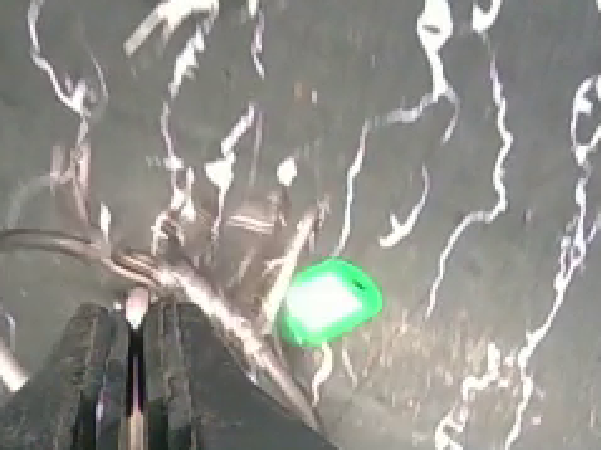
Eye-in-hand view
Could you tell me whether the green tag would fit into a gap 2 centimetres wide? No
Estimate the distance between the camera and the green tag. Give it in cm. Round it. 30 centimetres
